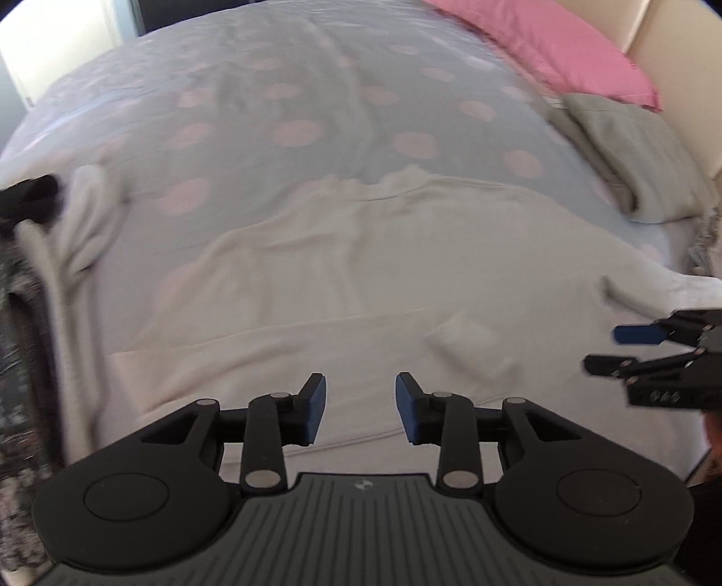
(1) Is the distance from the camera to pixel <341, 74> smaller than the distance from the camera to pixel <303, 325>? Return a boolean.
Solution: False
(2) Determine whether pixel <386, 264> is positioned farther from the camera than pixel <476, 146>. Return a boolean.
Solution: False
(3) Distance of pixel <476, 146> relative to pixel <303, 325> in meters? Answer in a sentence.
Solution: The real-world distance between pixel <303, 325> and pixel <476, 146> is approximately 0.381 meters.
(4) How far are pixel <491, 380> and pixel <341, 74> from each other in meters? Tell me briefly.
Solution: distance from pixel <491, 380> to pixel <341, 74> is roughly 0.585 meters
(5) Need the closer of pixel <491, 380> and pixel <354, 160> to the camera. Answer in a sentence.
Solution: Looking at pixel <491, 380> and pixel <354, 160>, what sits nearer the lens is pixel <491, 380>.
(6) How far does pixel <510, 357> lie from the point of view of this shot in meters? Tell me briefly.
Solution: Measured from the camera, pixel <510, 357> is 0.309 meters away.
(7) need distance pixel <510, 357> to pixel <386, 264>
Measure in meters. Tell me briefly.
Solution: Going straight from pixel <510, 357> to pixel <386, 264> covers 0.157 meters.
